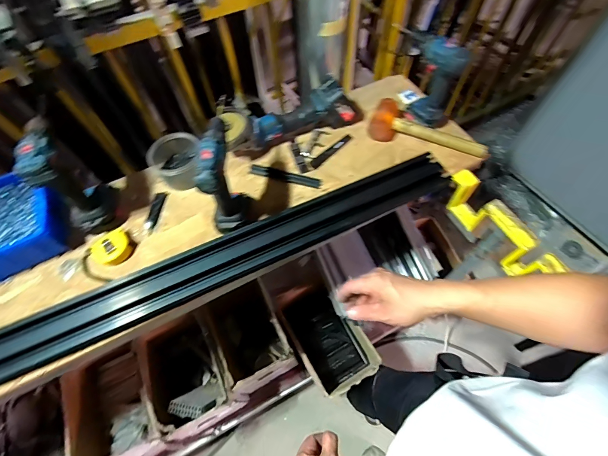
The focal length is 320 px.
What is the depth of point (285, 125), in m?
0.739
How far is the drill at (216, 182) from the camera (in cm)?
62.9
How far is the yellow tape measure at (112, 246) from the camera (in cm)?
65.8
